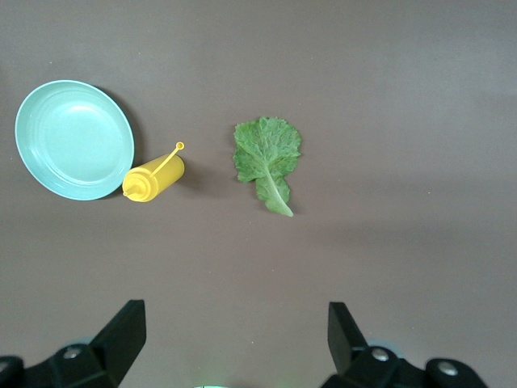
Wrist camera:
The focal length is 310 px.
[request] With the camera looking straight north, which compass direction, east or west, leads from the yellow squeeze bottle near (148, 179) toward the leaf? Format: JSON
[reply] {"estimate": "east"}
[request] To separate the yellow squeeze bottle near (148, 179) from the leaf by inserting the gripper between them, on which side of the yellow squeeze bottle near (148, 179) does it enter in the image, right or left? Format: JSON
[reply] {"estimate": "right"}
